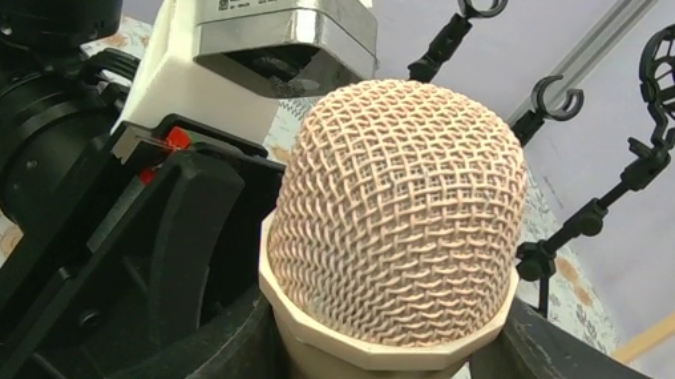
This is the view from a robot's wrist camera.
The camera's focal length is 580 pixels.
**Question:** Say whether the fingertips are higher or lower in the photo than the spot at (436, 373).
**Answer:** higher

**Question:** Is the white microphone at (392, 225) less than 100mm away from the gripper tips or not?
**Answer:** yes

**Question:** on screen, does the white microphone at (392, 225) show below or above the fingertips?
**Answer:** above

